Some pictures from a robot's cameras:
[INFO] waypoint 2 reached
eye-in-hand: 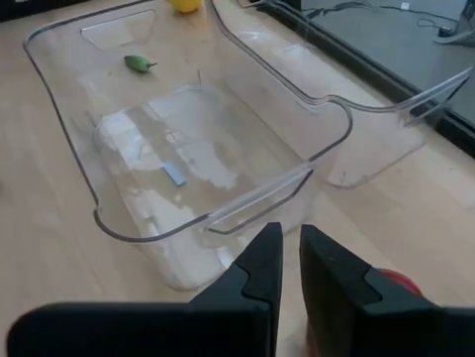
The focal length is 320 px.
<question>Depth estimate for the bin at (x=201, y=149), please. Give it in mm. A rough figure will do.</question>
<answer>approximately 339 mm</answer>
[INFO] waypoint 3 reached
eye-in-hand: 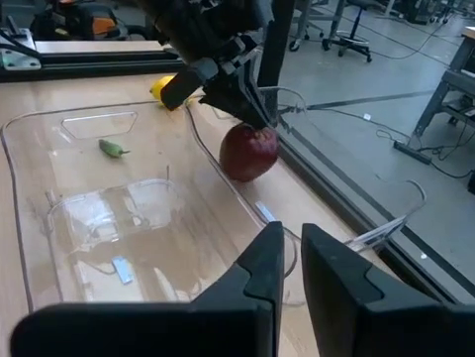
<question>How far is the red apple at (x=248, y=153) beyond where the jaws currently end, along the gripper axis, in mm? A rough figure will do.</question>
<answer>approximately 283 mm</answer>
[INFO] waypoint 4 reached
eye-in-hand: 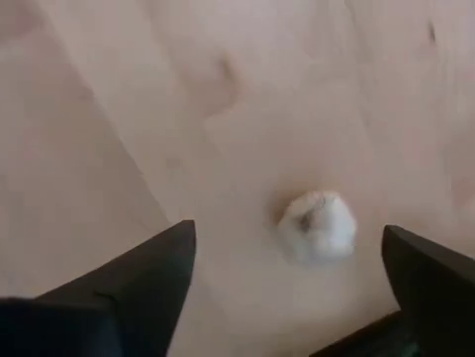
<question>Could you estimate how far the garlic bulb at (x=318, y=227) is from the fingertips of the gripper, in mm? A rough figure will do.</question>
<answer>approximately 95 mm</answer>
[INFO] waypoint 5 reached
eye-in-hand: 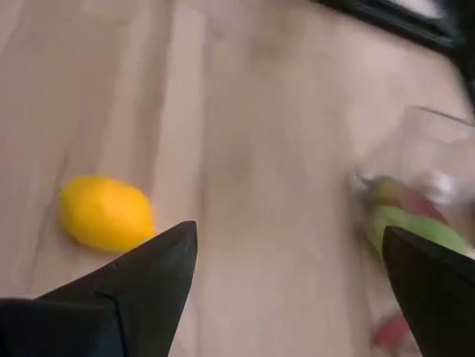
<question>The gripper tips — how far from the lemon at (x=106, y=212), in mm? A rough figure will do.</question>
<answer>approximately 156 mm</answer>
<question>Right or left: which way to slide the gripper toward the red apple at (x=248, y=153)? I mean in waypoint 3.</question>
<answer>left</answer>
